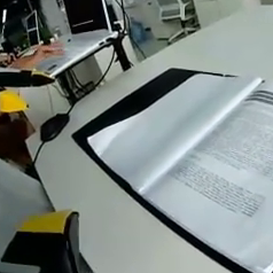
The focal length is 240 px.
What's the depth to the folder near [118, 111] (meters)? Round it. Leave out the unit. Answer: 0.53
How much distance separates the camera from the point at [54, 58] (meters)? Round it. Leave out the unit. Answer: 0.73
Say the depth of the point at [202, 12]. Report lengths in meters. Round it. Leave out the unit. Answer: 2.73
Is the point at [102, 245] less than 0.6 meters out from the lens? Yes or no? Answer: yes
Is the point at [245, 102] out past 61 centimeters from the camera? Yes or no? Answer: no
